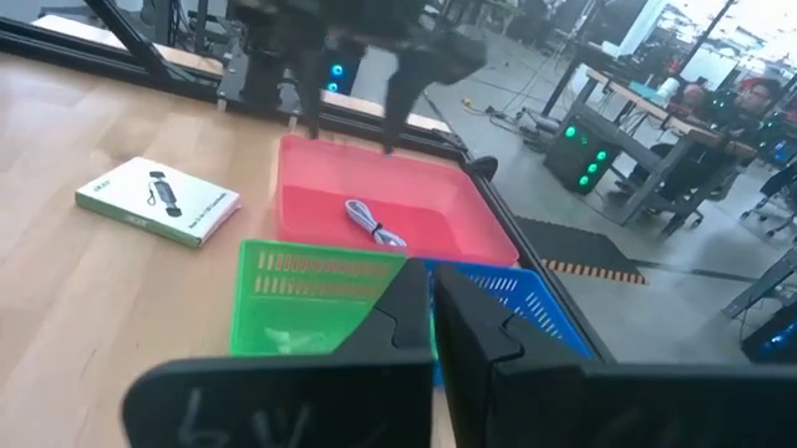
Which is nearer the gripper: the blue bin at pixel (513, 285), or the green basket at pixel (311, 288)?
The green basket.

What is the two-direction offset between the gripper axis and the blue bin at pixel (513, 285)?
Right 11.4 cm, then down 16.5 cm.

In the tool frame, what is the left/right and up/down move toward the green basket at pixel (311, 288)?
Left 9.1 cm, then down 13.0 cm.

